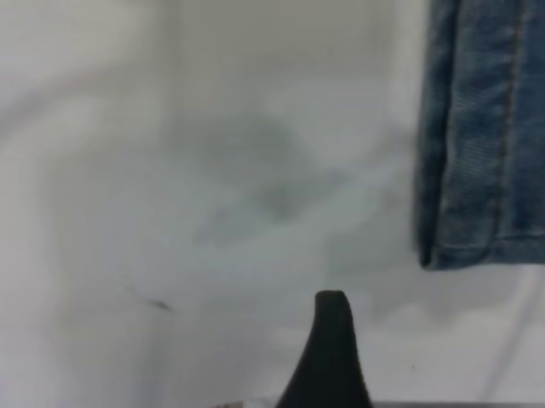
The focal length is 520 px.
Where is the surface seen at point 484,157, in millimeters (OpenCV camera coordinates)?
(82, -21, 210)

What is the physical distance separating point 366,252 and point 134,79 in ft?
0.388

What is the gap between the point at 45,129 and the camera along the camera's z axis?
8.17 inches

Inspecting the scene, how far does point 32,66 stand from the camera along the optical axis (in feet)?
0.657

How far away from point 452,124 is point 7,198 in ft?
0.597

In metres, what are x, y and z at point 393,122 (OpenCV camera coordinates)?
(0.046, -0.035, 0.208)

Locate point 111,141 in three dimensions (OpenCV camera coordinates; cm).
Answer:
(-6.6, -2.8, 20.9)

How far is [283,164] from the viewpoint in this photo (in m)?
0.213

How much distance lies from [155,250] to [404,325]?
0.116 meters

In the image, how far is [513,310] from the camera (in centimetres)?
23.5

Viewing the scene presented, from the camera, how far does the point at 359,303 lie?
0.764 ft

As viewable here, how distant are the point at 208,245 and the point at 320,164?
59 millimetres

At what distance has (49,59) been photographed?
199 mm

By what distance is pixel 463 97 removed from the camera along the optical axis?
20.3cm

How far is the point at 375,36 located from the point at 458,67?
0.034 metres

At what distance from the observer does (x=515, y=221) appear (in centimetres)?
21.8

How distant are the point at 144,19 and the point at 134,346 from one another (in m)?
0.141

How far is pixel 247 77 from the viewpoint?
202 mm
